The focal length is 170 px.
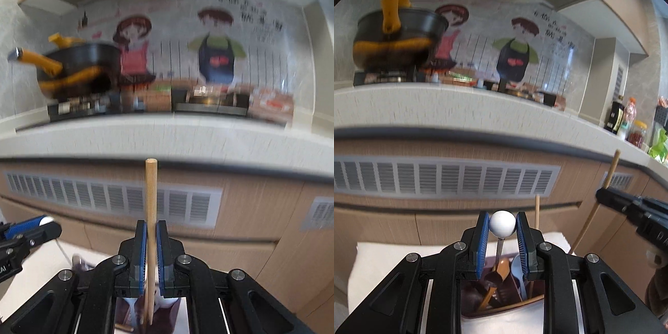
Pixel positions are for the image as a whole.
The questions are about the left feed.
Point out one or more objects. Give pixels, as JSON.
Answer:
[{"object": "upright wooden chopstick", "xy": [150, 203]}]

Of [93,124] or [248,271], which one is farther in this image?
[248,271]

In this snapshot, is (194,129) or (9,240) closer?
(9,240)

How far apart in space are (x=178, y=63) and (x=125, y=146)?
0.63 metres

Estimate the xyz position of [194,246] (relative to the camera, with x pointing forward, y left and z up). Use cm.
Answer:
(32.2, -5.8, -15.9)

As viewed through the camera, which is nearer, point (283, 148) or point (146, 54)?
point (283, 148)

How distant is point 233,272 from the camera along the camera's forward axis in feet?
0.23

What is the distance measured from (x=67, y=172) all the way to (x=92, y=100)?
287 mm

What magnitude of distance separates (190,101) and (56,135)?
0.34m

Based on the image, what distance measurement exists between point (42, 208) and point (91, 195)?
0.689 ft

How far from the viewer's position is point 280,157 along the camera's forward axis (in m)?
0.20

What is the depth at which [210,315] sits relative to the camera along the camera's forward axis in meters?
0.04

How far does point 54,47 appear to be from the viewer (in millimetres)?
631

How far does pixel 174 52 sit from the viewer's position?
65.8 cm

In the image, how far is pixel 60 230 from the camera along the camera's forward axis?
0.15m

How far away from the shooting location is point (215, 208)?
10.99 inches

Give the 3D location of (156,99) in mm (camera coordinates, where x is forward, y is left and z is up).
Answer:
(760, 45, 309)

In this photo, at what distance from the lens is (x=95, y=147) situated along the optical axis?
0.25 m
